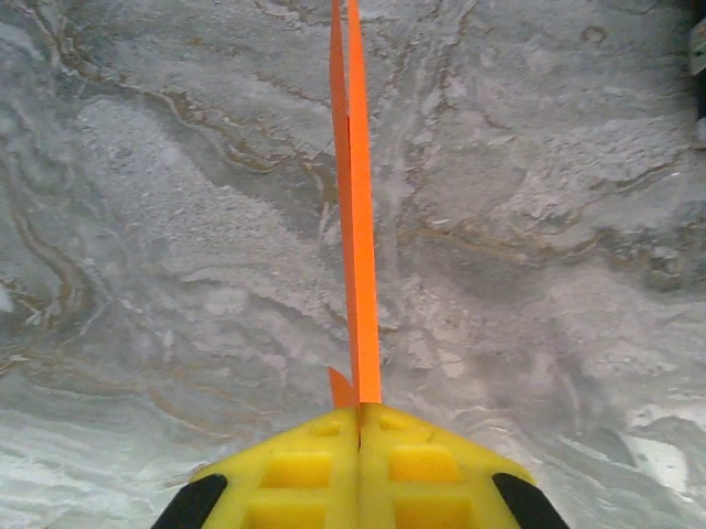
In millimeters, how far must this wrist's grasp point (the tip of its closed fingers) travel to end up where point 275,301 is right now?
148

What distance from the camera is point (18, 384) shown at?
23.3cm

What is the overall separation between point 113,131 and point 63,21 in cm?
8.4

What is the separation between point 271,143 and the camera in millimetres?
248

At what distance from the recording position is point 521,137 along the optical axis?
24.2 centimetres

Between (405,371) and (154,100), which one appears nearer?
(405,371)

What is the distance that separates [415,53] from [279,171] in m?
0.107

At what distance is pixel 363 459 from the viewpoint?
0.069 meters

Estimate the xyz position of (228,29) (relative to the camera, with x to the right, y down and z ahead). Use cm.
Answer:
(-7.7, -14.5, 26.2)

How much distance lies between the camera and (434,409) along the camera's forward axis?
22.1 cm

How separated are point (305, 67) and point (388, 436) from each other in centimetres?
23.5

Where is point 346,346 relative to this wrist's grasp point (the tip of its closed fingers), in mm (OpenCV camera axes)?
(-5, 8, 135)

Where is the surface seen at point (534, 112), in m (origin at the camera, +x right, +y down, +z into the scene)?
(0.102, -0.087, 0.244)

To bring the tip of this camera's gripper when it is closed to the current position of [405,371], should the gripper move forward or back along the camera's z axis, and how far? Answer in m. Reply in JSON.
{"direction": "forward", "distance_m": 0.131}

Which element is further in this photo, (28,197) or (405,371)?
(28,197)

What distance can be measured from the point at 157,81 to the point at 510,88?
0.688 feet

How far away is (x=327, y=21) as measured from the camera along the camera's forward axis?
260 mm

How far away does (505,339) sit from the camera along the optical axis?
22.5cm

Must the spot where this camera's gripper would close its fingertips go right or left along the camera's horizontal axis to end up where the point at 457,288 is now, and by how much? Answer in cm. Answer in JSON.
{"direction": "right", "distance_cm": 5.4}

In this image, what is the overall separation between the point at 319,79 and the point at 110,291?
170mm

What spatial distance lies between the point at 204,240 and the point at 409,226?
115 mm

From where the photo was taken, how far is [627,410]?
21.6 centimetres

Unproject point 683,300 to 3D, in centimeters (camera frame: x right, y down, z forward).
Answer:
(17.2, 1.9, 22.3)

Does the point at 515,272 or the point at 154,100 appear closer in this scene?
the point at 515,272

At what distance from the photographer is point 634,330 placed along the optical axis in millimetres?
222
